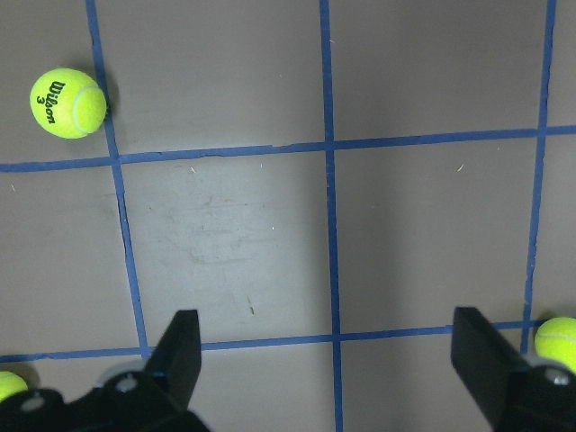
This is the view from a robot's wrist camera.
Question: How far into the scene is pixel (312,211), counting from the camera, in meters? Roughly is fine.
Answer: 0.48 m or so.

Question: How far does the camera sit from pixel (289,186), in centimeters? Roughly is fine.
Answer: Somewhere near 48 cm.

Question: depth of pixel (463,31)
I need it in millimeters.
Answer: It's about 443 mm away.

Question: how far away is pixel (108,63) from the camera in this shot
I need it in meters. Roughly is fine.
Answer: I'd say 0.44 m.

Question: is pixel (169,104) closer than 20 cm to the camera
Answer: no

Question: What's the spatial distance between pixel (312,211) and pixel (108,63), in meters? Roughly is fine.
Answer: Estimated: 0.27 m.

